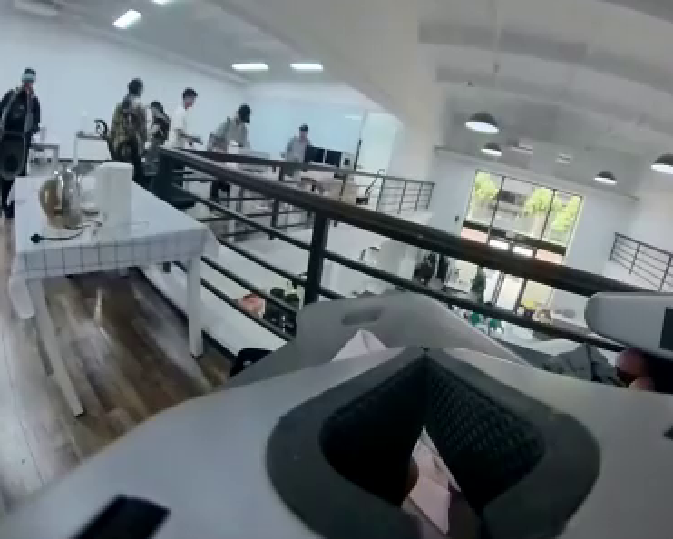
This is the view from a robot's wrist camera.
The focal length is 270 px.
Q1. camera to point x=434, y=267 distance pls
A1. Roughly 24.4 ft.

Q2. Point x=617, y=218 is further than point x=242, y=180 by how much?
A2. Roughly 9.7 ft.

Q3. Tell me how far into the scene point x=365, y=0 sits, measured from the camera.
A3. Roughly 7.7 ft.

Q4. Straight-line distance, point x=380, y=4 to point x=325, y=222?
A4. Roughly 11.4 ft.

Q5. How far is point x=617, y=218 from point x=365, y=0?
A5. Roughly 23.8 ft.

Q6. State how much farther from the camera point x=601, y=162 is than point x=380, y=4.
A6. Roughly 4.8 ft.

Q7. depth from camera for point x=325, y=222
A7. Roughly 3.8 ft.

